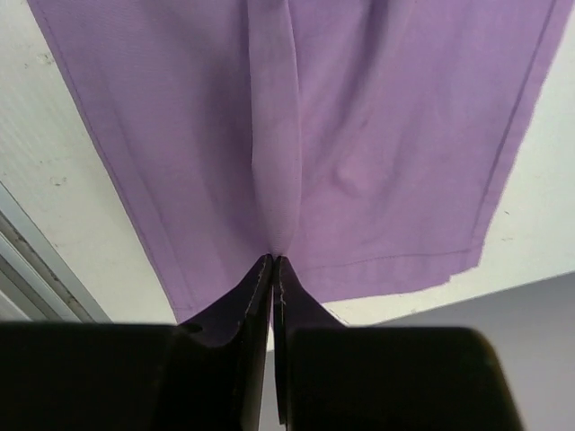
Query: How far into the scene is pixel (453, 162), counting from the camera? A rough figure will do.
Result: That's 8 in.
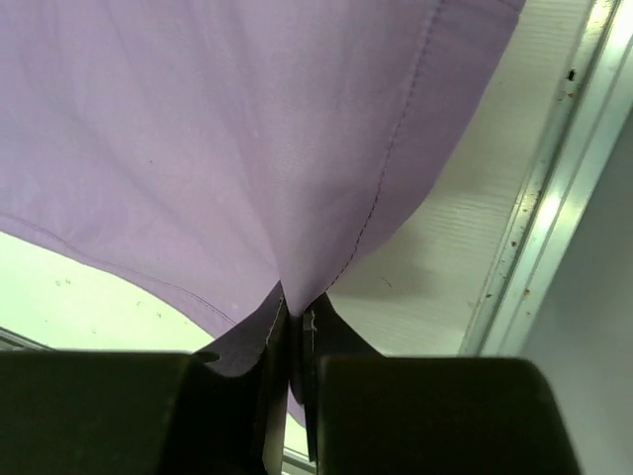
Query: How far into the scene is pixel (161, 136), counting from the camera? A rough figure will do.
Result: That's 9 in.
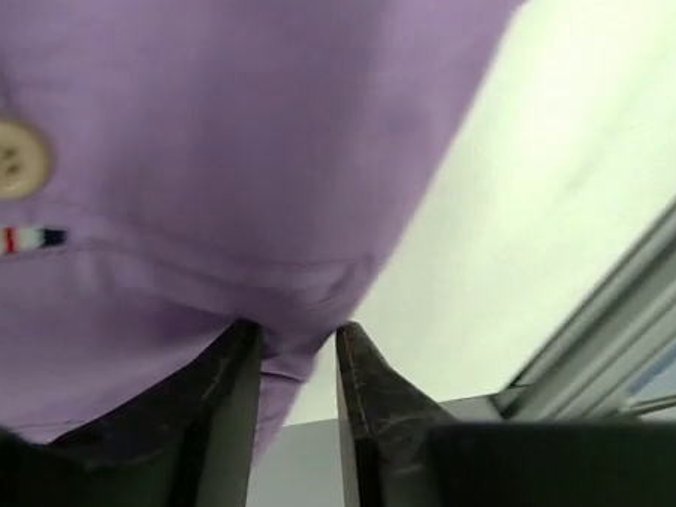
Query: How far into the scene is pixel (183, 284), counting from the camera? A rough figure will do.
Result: That's 5 in.
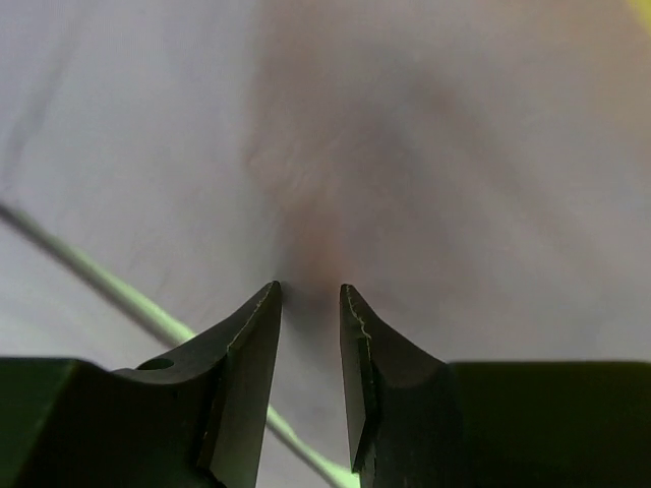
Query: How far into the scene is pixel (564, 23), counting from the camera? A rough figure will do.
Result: That's 5 in.
